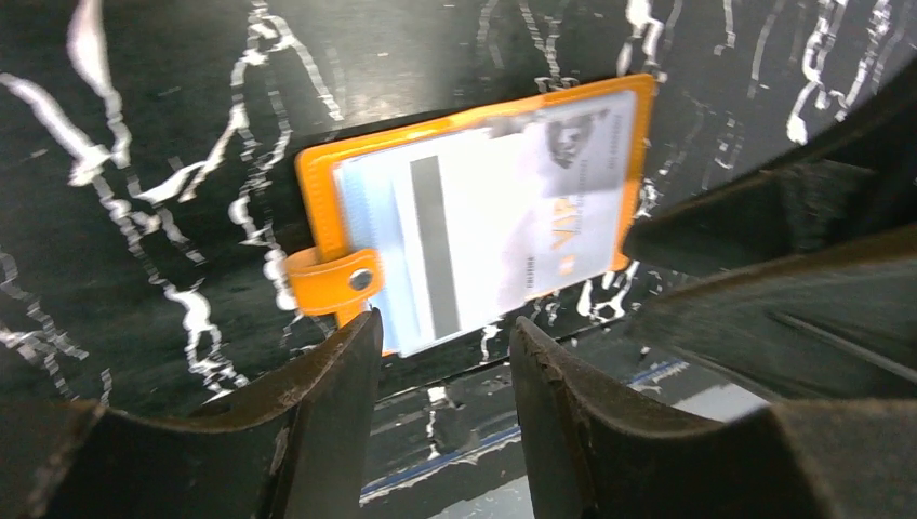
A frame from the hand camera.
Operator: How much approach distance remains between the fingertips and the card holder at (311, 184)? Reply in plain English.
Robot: The card holder at (311, 184) lies ahead of the gripper tips, along the gripper axis, by 4.2 cm.
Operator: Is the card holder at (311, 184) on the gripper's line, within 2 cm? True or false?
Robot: False
